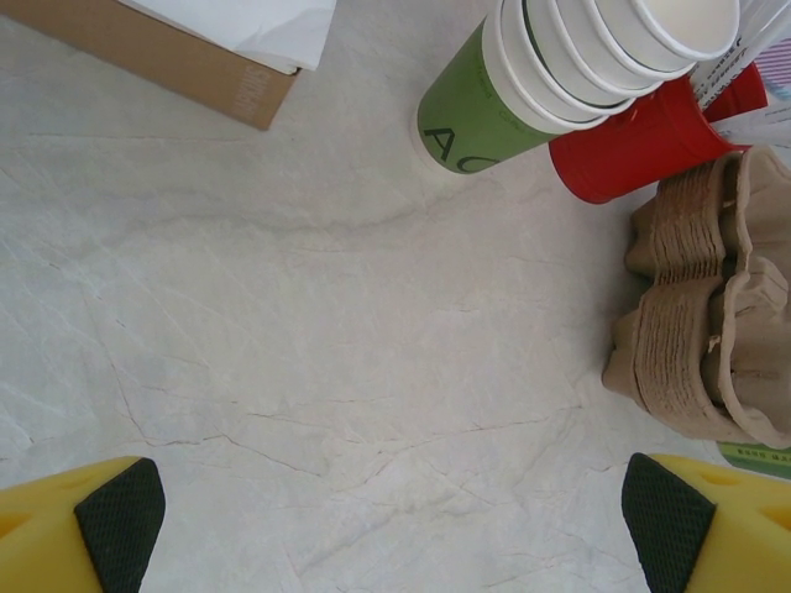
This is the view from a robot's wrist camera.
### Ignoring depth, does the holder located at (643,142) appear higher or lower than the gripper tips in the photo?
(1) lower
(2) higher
2

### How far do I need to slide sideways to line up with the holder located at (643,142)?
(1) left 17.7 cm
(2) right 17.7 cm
2

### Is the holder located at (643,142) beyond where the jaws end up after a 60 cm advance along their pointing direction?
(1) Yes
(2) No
2

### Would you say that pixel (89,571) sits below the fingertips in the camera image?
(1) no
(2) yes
2

